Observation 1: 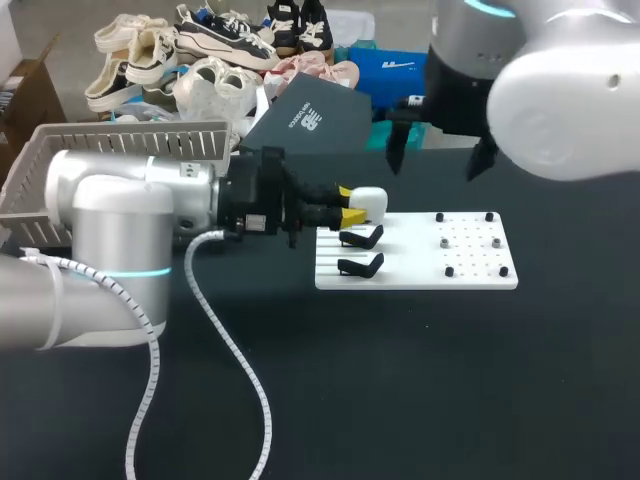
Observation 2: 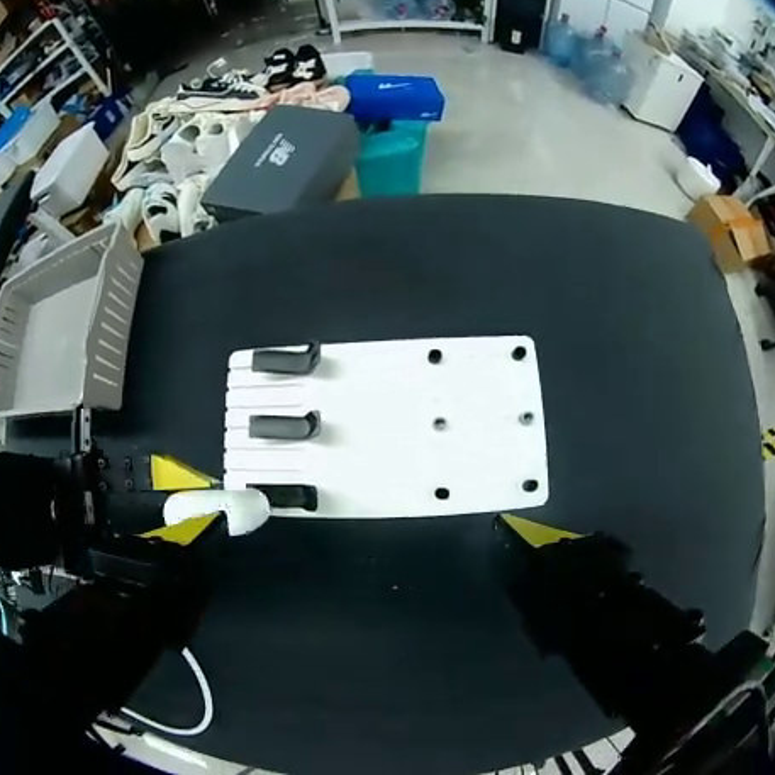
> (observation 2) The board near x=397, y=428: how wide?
158mm
